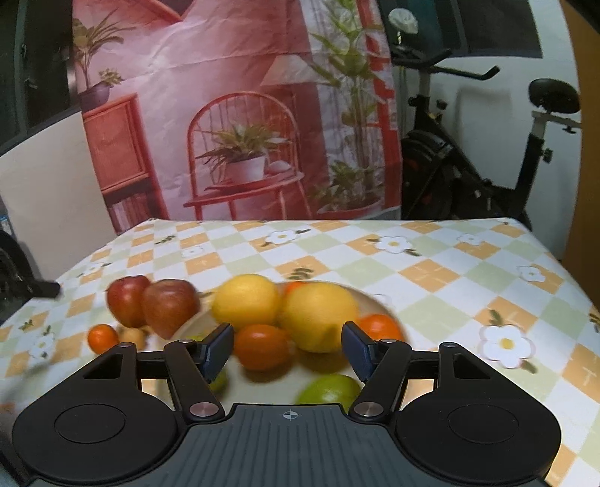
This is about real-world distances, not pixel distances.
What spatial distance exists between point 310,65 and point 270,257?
2.907 ft

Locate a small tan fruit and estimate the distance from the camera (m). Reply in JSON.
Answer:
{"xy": [131, 335], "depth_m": 0.249}

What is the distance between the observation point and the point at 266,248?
1.412 feet

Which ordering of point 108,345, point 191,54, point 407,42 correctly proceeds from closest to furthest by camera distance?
1. point 108,345
2. point 191,54
3. point 407,42

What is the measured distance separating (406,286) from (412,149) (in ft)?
3.744

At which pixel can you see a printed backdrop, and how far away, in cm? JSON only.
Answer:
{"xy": [244, 112], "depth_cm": 87.4}

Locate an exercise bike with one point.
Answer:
[469, 169]

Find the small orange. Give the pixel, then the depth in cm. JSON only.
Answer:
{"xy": [103, 337], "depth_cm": 24.1}

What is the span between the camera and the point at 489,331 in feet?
0.655

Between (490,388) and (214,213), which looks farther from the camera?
(214,213)

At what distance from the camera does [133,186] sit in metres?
0.826

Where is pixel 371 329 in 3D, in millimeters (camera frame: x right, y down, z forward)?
(60, 48, 189)

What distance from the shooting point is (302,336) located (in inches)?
7.68

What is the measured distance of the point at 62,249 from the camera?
1.034 metres

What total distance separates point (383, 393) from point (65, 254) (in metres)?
1.486

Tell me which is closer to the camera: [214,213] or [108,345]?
[108,345]

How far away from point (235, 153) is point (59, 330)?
80.5 cm

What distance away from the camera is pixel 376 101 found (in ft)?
3.356

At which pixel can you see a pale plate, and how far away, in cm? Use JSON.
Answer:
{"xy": [262, 388], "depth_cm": 19.9}

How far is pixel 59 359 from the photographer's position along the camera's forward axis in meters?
0.249

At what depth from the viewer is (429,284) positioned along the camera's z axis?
281mm

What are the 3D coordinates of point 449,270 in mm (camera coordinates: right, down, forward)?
(194, 10, 296)
